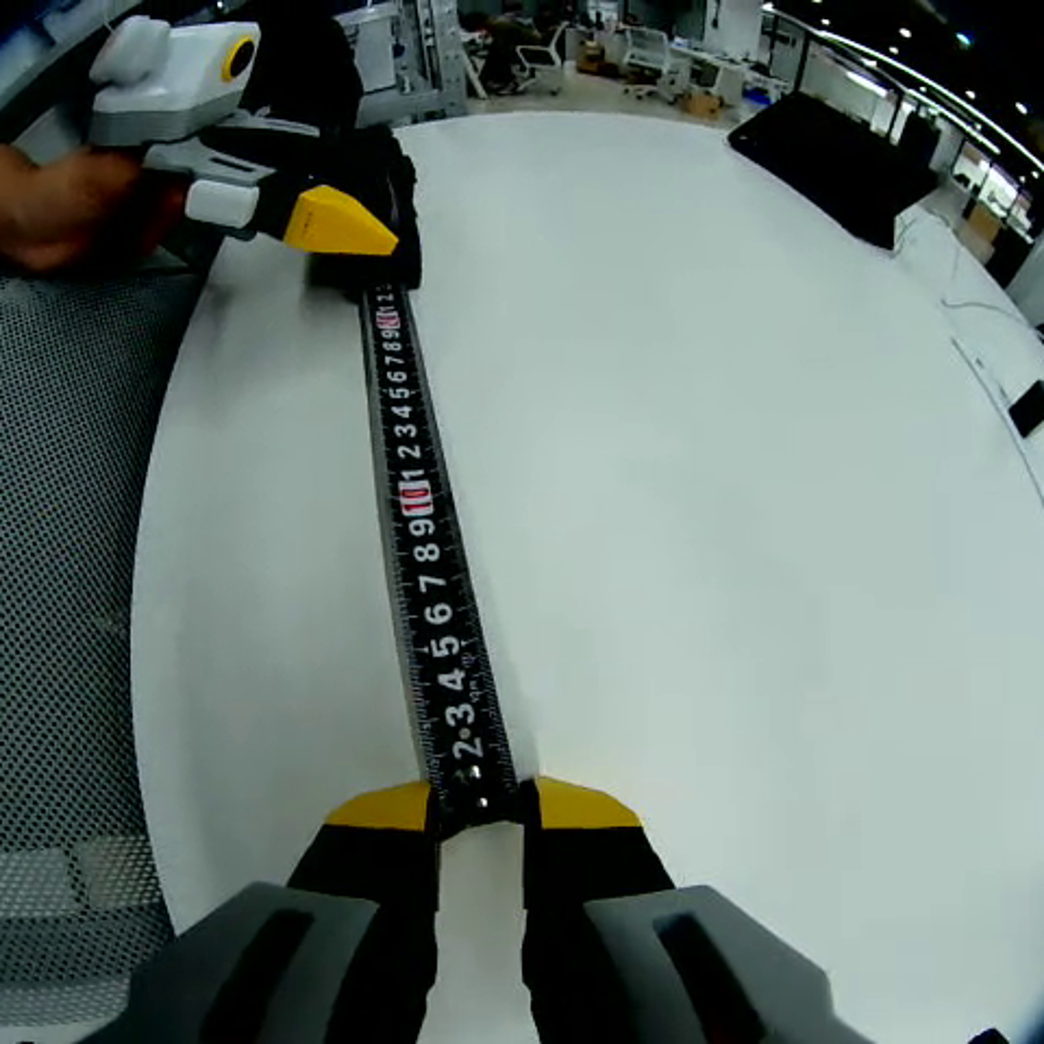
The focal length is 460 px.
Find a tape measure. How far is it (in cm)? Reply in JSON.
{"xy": [457, 716], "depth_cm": 11.2}
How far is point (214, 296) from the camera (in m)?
0.231
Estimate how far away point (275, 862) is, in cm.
11.9
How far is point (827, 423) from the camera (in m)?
0.166
